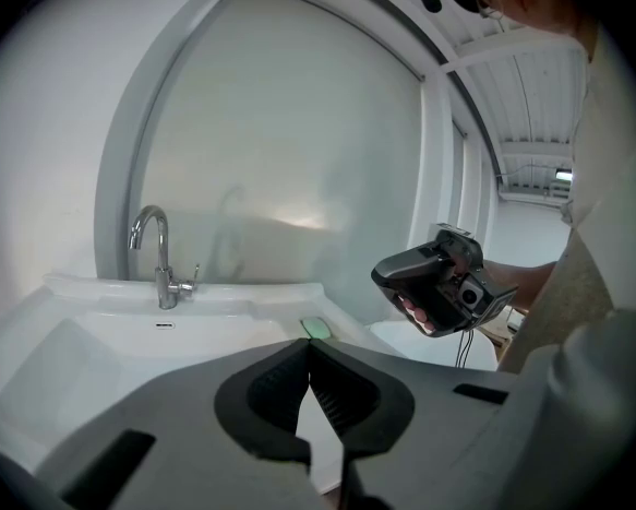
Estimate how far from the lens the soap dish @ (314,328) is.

15.8 inches

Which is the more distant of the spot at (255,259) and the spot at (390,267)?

The spot at (255,259)

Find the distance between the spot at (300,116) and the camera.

22.6 inches

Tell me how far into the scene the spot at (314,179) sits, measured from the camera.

26.4 inches

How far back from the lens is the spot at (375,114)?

29.7 inches

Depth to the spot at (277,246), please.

25.6 inches

